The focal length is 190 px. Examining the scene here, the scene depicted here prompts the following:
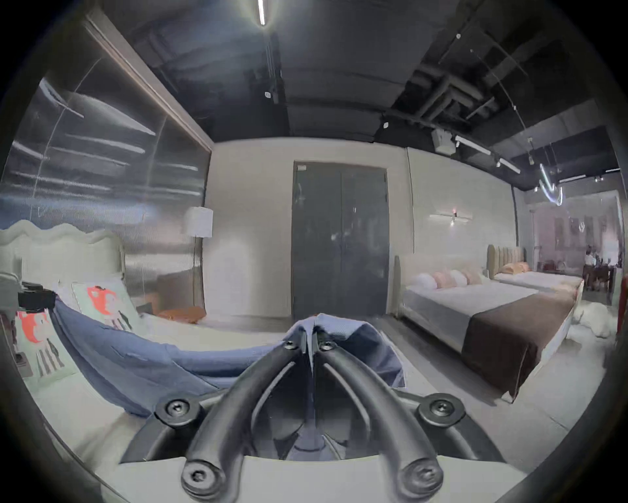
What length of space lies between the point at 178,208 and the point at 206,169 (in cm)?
94.9

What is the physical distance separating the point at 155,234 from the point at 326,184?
89.81 inches

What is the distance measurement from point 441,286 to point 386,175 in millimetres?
1821

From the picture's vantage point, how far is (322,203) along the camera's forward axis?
2.580 m

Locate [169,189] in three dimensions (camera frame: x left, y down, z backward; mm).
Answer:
(1675, -734, -1654)

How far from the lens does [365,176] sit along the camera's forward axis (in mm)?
2602

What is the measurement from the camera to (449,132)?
1831 mm

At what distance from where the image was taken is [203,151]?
226.5 cm

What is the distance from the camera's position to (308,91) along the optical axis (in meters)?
1.580

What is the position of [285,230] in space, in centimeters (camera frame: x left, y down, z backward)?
(39.7, -30.6, -254.4)

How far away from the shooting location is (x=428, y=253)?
2.605 meters

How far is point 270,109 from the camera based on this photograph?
97.46 inches

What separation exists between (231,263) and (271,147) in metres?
1.857

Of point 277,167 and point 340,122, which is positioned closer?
point 340,122

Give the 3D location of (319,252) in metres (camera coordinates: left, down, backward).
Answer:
(-0.074, -0.003, -2.591)

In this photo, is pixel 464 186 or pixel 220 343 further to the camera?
pixel 464 186

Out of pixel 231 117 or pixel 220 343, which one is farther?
pixel 231 117

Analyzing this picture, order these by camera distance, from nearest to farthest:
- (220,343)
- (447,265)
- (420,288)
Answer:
1. (220,343)
2. (420,288)
3. (447,265)

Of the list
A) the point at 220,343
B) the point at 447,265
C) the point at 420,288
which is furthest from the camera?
the point at 447,265

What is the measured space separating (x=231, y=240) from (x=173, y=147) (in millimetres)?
1510

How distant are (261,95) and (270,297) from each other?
132.40 inches

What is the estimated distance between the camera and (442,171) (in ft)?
8.662

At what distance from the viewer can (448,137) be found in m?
2.455
